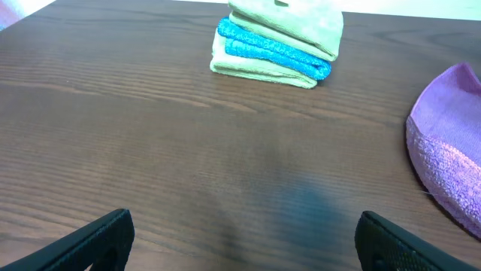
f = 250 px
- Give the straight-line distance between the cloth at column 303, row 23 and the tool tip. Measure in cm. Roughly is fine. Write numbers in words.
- twenty-eight centimetres
